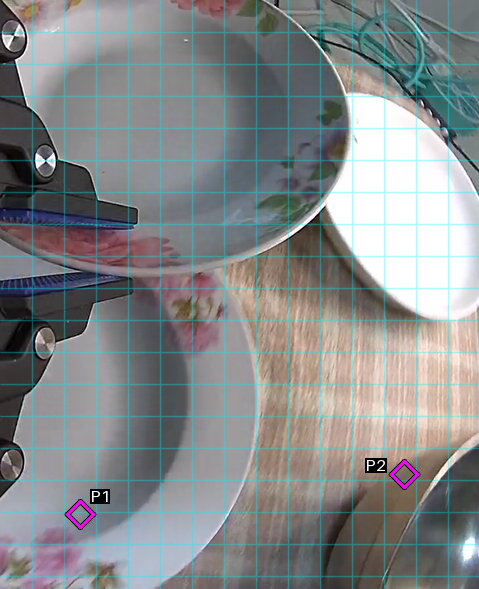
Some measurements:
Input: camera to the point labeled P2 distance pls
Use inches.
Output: roughly 6.4 in
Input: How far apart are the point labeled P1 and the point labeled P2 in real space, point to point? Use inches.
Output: roughly 5.6 in
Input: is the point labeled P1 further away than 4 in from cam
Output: yes
